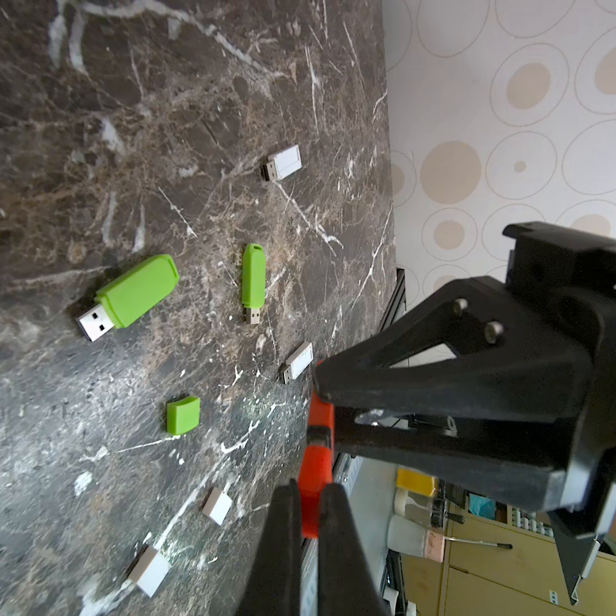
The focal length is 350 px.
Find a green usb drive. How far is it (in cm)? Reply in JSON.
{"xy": [145, 285], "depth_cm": 17.0}
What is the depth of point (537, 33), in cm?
50.3
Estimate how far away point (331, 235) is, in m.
0.392
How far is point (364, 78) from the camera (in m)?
0.456
